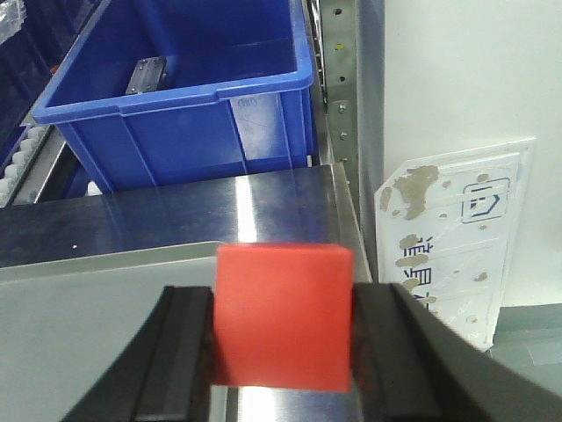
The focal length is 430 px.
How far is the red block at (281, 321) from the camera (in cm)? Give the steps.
True size ≈ 3.5 cm
Endpoints: (280, 387), (284, 244)
Size in the image = √((284 − 280)² + (387 − 244)²) = 143 px
Distance = focal length × true size / size in the image = 430 × 3.5 / 143 = 10.5 cm
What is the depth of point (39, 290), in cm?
47.1
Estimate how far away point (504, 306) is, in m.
1.14
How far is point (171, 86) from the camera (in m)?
0.84
